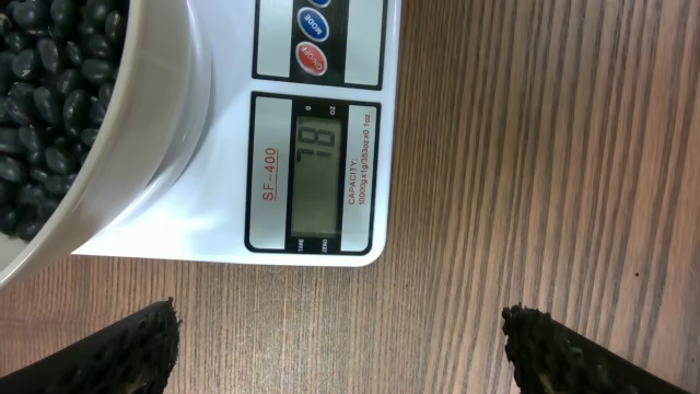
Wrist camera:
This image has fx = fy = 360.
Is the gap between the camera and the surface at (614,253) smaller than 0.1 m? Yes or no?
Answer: no
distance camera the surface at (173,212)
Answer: ~0.150 m
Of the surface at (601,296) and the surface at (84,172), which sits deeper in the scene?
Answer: the surface at (601,296)
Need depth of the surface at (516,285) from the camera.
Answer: ~0.181 m
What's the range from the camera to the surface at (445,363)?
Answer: ~0.182 m
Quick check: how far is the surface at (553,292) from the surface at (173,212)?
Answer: ~0.187 m
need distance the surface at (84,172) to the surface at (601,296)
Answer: ~0.222 m
